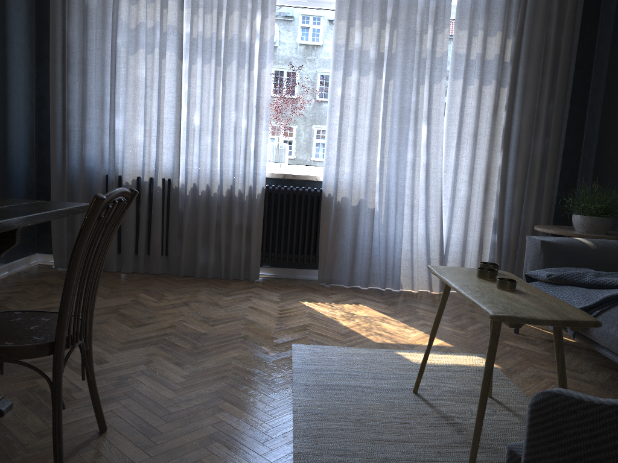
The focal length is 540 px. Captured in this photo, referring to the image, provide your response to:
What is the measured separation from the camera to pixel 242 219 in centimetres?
404

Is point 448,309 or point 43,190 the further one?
point 43,190

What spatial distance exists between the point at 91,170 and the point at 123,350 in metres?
2.00

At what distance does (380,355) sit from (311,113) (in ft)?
7.80

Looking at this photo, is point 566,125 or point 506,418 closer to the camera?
point 506,418

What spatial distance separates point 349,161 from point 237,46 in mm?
1174

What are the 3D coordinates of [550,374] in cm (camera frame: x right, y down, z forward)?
(116, 65, 256)

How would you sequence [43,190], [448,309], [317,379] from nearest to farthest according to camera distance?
[317,379], [448,309], [43,190]

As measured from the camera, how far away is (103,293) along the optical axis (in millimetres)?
3486

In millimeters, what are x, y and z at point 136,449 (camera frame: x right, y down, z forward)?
(-541, 656, 1674)

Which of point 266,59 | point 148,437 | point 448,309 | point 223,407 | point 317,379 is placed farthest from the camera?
point 266,59

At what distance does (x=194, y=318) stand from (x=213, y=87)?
1796mm

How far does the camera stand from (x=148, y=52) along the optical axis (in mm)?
3895

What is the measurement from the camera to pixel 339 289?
13.3ft

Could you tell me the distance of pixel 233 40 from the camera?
3.90m

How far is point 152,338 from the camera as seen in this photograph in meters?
2.69

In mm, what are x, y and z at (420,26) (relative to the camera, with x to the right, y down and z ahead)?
(818, -1560, 3911)

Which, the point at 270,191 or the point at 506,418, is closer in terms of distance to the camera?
the point at 506,418

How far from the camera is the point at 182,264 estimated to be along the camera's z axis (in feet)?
13.4

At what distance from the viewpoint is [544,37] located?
155 inches

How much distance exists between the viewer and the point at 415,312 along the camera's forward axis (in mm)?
3530

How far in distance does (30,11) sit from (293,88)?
2019 millimetres

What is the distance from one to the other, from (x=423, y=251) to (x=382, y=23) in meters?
1.72
